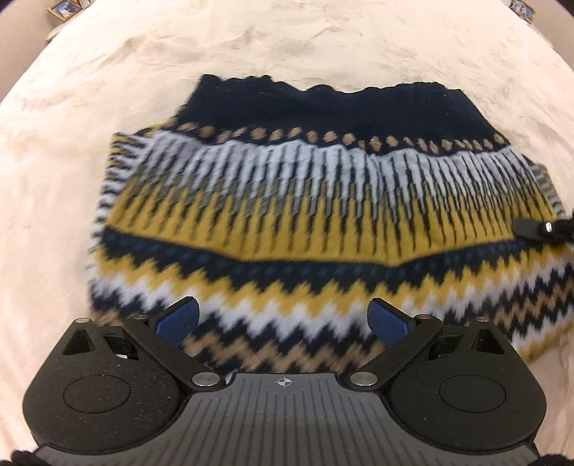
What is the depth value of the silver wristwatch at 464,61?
no silver wristwatch in this image
Taking depth into account, what's the distance between the surface at 159,85 and the surface at 98,335?
25.5 centimetres
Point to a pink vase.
no pink vase visible
is there a small knitted sweater here
yes
